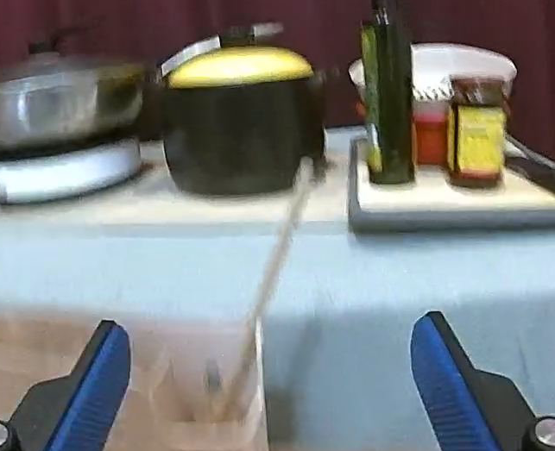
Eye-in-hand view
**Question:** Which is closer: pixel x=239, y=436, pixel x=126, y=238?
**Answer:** pixel x=239, y=436

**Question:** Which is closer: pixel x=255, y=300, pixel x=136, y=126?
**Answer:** pixel x=255, y=300

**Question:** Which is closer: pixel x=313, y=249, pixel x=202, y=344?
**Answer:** pixel x=202, y=344

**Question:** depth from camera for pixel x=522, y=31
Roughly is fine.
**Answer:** 83 centimeters

